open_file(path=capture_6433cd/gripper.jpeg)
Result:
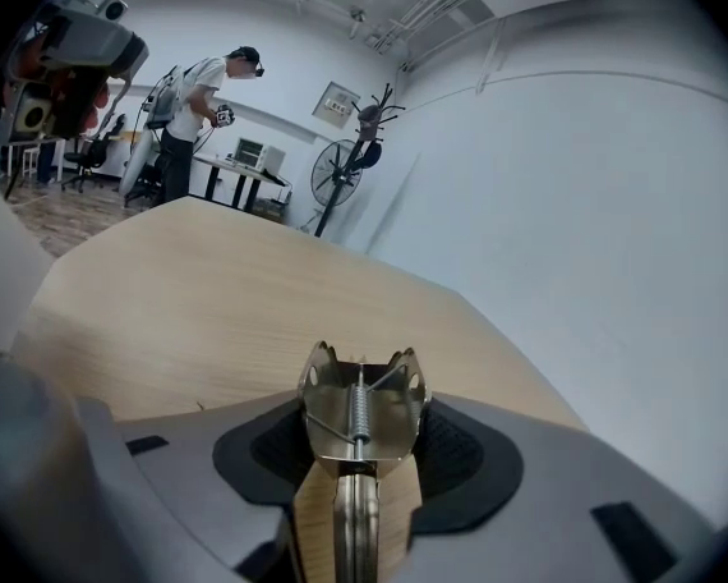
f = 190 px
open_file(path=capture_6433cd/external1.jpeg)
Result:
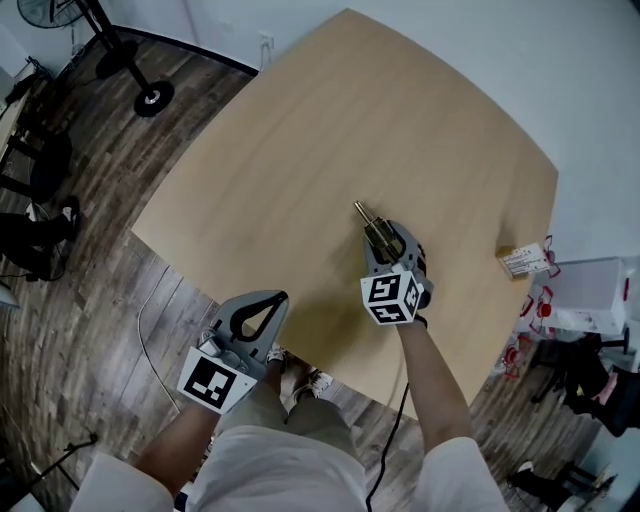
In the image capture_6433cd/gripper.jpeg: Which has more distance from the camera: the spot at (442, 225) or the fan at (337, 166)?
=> The fan at (337, 166).
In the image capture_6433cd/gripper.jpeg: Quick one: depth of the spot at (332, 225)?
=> 2.93 m.
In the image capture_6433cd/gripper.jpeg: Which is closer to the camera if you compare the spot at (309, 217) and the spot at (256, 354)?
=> The spot at (256, 354).
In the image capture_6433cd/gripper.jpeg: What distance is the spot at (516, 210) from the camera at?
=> 0.65 m.
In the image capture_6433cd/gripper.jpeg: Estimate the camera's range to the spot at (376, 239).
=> 1.66 m.
